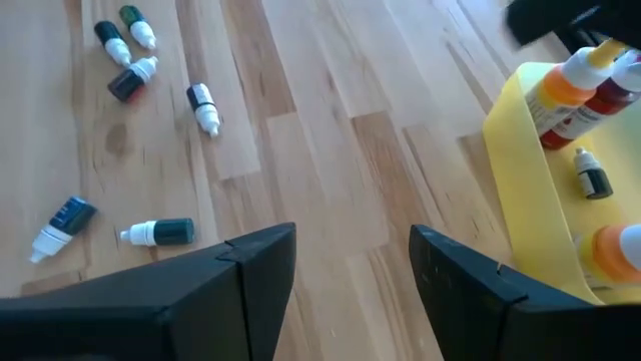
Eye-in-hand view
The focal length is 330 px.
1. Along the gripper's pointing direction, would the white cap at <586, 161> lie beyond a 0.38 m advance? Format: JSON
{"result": false}
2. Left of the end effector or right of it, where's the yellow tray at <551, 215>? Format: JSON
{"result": "right"}
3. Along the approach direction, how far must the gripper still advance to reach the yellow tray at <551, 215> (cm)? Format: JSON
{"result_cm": 10.4}
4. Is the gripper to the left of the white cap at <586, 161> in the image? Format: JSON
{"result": true}
